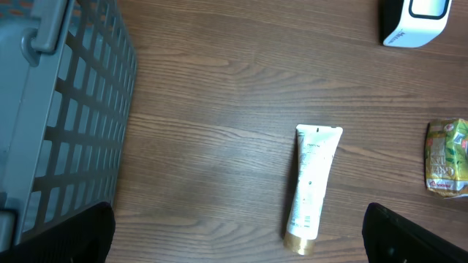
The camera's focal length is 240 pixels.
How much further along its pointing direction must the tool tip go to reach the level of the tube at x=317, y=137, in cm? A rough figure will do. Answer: 28 centimeters
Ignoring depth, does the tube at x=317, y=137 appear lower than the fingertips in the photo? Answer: no
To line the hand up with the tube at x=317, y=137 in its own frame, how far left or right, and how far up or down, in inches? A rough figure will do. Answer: 5 inches to the right; 4 inches down
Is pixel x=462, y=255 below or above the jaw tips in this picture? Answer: below
